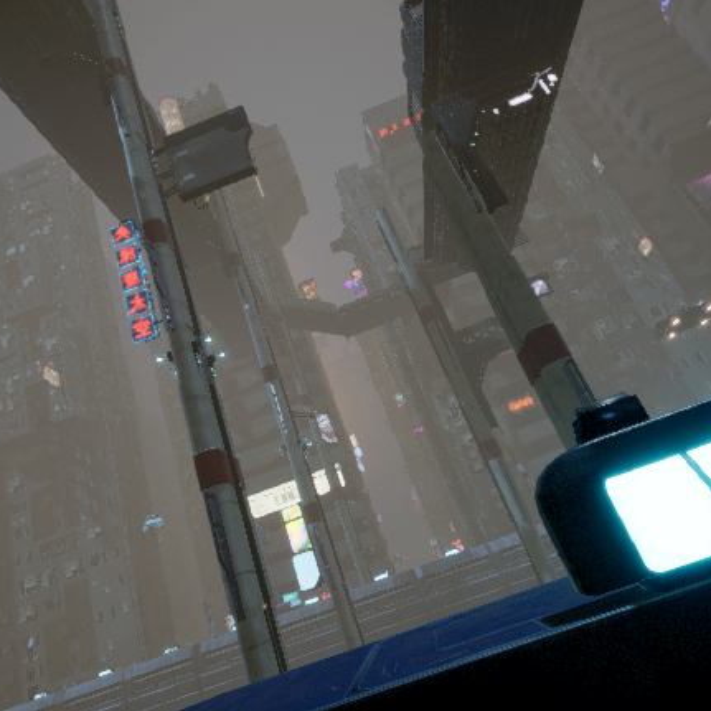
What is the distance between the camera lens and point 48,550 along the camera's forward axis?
58644 mm

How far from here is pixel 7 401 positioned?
2438 inches

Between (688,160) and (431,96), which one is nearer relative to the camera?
(431,96)

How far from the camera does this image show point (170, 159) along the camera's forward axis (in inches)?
849

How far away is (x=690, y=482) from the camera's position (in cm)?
148

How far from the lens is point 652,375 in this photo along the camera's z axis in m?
54.2

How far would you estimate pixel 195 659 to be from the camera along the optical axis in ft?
129

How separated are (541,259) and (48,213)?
68.9 m

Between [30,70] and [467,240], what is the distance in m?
23.1

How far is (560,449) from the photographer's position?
5103 cm

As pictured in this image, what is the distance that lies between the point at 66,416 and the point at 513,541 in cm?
5068

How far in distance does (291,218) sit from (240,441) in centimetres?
3764

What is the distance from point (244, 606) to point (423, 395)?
4507 centimetres

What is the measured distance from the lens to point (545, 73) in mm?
20760

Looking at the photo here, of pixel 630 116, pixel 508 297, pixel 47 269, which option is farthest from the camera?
pixel 47 269

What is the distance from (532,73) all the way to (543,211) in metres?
47.2

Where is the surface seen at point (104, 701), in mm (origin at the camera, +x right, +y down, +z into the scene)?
(-19619, 27029, 39113)

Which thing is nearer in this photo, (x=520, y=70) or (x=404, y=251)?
(x=520, y=70)

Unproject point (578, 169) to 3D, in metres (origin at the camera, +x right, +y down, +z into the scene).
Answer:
(26.07, -22.00, 65.35)

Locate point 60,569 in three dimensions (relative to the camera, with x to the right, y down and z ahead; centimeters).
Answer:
(-3347, 2426, 5667)

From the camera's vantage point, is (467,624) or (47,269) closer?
(467,624)

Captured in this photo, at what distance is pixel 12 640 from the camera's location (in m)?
54.5

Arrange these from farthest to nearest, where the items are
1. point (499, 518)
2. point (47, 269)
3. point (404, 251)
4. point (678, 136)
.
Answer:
point (47, 269)
point (678, 136)
point (499, 518)
point (404, 251)
